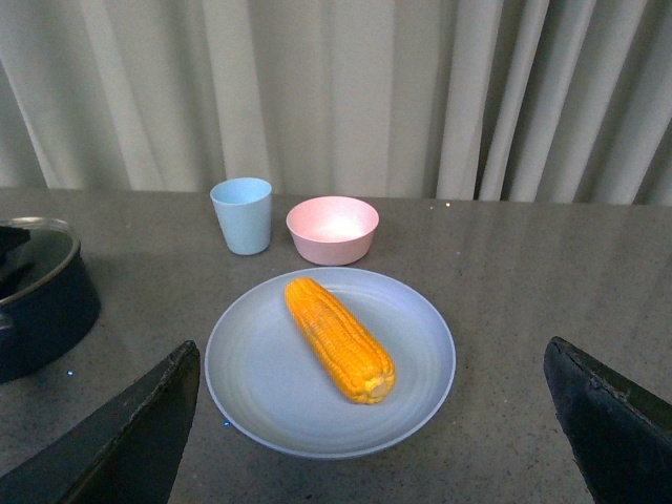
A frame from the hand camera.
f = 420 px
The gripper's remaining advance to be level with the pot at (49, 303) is 23.8 centimeters.
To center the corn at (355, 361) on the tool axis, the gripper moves 0.7 centimeters to the right and 17.4 centimeters down.
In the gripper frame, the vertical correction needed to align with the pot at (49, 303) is 16.3 centimeters down.
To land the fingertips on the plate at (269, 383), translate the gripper 6.9 centimeters to the left, 21.8 centimeters down and 19.3 centimeters forward.
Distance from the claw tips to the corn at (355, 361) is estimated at 24.8 centimeters.
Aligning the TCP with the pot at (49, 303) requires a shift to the left.
